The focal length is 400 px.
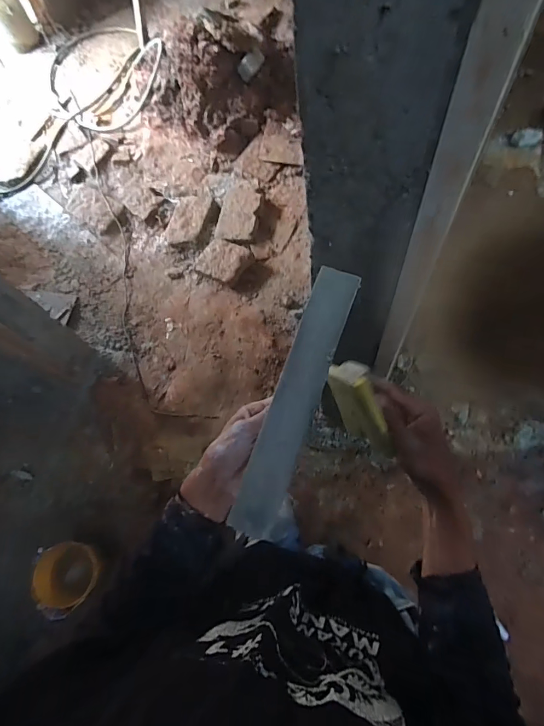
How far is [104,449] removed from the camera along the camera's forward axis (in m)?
1.585

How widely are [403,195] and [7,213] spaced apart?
2.611 m

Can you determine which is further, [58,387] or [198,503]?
[58,387]

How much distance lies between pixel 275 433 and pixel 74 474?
1462 mm

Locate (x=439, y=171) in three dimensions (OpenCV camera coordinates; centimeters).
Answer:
(18.5, -21.2, 43.9)

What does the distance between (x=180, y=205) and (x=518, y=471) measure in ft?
6.350

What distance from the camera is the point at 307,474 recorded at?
4.730ft

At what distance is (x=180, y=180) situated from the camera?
7.446 ft

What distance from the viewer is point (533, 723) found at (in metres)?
1.076

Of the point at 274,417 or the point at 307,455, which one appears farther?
the point at 307,455

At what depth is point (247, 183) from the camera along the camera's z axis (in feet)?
6.986

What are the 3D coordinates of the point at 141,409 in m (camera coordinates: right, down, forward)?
(-0.543, 0.192, 1.649)

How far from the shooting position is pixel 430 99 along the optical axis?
37.2 cm

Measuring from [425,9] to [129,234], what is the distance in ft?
6.777

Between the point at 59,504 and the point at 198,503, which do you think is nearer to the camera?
the point at 198,503

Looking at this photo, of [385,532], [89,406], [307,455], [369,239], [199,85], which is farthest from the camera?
[199,85]

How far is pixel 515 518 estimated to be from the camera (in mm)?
1308

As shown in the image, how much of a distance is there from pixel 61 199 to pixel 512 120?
2.503 metres

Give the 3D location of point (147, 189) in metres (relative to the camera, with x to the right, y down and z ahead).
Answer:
(-0.700, -0.973, 2.230)

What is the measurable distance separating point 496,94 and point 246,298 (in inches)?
58.21

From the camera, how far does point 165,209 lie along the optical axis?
2128 mm

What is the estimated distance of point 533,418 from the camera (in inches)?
56.89

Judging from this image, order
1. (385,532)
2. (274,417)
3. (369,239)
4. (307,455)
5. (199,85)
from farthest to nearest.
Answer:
1. (199,85)
2. (307,455)
3. (385,532)
4. (369,239)
5. (274,417)
